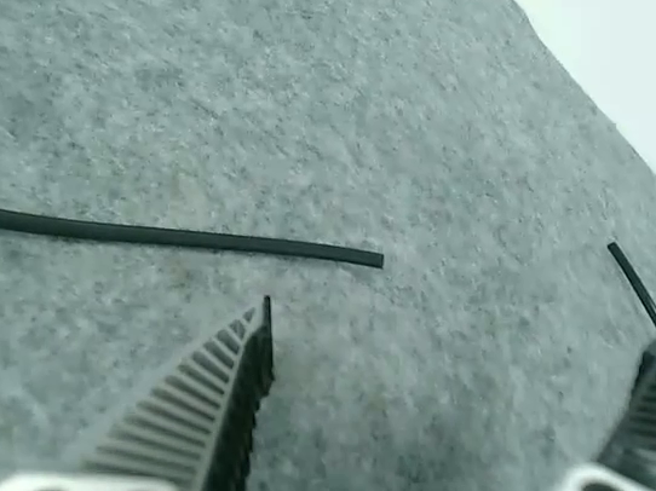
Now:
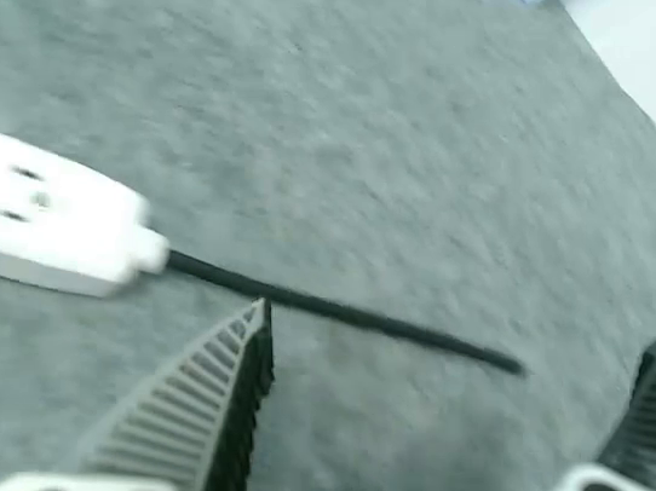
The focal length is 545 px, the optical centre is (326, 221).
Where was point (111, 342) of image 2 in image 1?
out of view
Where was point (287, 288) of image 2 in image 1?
[118, 223]
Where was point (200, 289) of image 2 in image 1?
[7, 242]
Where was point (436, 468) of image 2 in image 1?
[305, 374]
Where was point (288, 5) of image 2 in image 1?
out of view
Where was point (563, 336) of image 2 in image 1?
[436, 228]
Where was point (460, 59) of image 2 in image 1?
out of view
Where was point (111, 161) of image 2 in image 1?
out of view
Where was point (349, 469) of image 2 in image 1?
hidden
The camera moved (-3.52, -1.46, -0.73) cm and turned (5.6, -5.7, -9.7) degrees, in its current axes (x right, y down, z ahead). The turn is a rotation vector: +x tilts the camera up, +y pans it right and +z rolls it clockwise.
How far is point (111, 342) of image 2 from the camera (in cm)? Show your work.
In image 1: out of view, so can't triangulate
Depth ≈ 14.6 cm
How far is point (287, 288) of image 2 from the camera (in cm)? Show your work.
In image 1: (118, 223)
Lens distortion: small
With the camera's turn undone = (118, 223) rotated by (-5.6, 5.7, 9.7) degrees = (176, 246)
Parallax in x = 176 - 287 = -111 px
Pixels from centre = 176 - 326 = -150 px
Depth = (focal length · move right - pixels from centre · move ahead) / parallax = (545 · (-3.52) - (-150) · (-0.73)) / (-111) = (-1918.4 - 109.5) / (-111) = -2027.9 / (-111) = 18.3 cm
